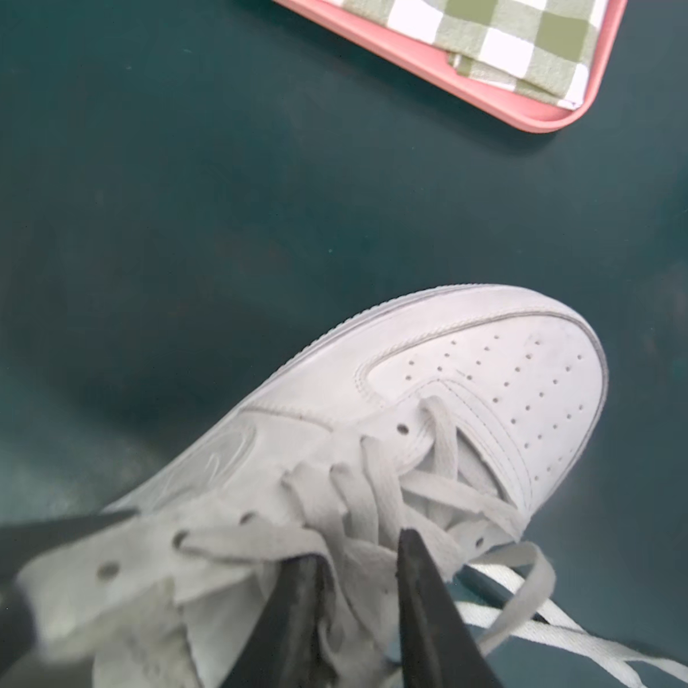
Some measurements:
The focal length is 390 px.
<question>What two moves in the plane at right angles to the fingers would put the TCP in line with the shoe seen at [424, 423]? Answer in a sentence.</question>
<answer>To face the shoe seen at [424, 423] head-on, the hand should translate 24 millimeters right and 10 millimeters up.</answer>
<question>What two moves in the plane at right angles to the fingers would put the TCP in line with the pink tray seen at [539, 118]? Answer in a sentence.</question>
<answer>To face the pink tray seen at [539, 118] head-on, the hand should translate 101 millimeters right and 94 millimeters up.</answer>
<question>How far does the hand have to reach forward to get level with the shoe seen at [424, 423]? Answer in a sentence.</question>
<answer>Along the gripper's pointing direction, the shoe seen at [424, 423] lies ahead of the fingertips by 36 millimeters.</answer>
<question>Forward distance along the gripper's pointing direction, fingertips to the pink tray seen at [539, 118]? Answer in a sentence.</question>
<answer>Along the gripper's pointing direction, the pink tray seen at [539, 118] lies ahead of the fingertips by 173 millimeters.</answer>
